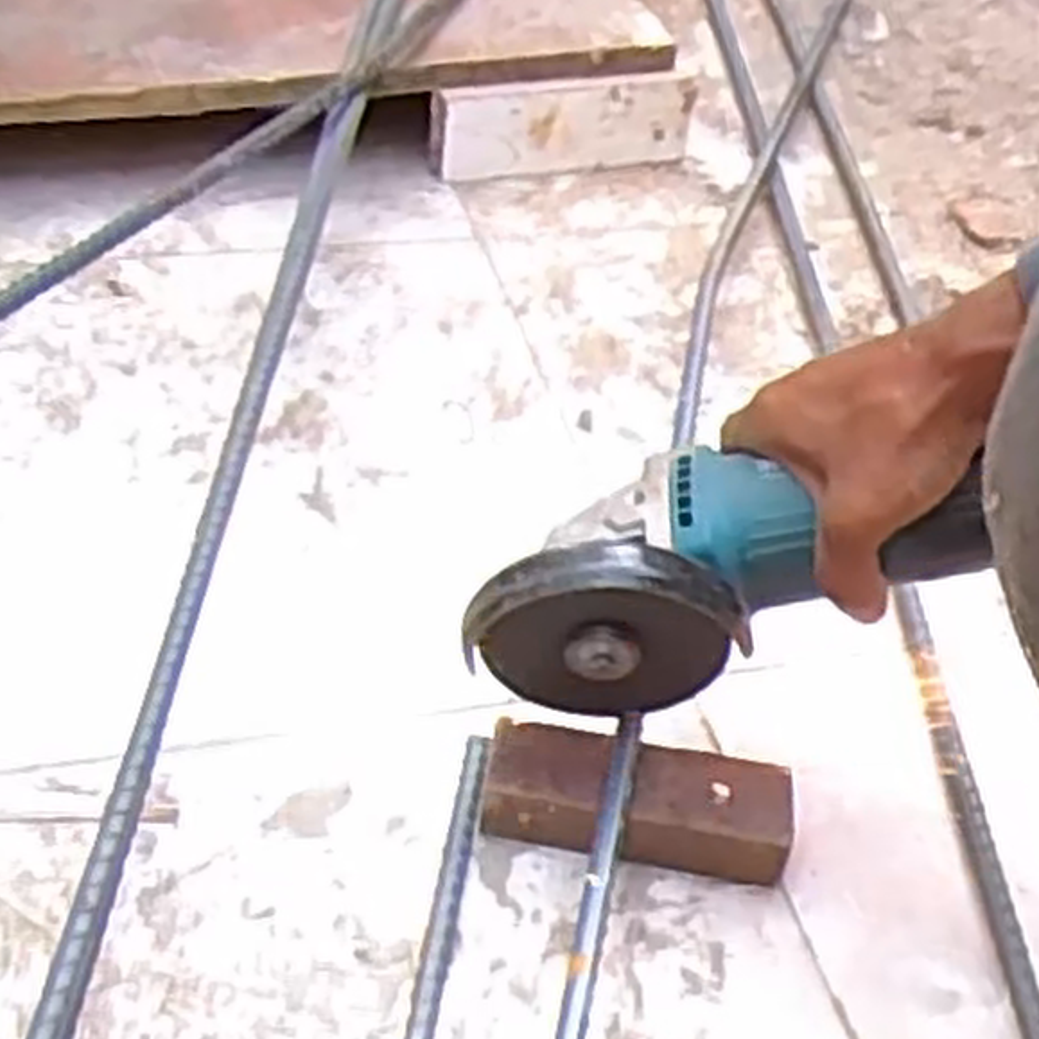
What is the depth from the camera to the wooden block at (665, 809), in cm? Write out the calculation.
Edges: (487, 774), (794, 833)
Physical size across the line of sight ≈ 13.1 cm
Size in pixels = √((794 − 487)² + (833 − 774)²) = 313 px
Focal length ≈ 1420 px
Depth = focal length × physical size / size in pixels = 1420 × 13.1 / 313 = 59.4 cm
